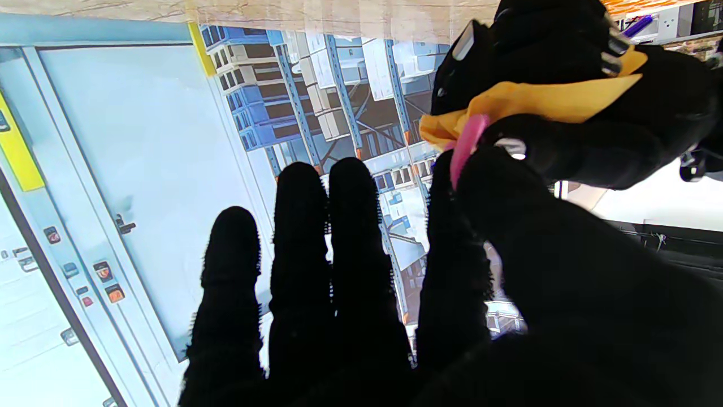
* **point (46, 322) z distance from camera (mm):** 322
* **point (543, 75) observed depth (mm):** 148
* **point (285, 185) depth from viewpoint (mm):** 108
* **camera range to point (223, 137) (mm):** 429
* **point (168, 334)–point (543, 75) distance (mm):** 476
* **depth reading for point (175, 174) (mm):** 395
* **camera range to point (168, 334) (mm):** 394
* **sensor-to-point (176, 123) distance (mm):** 393
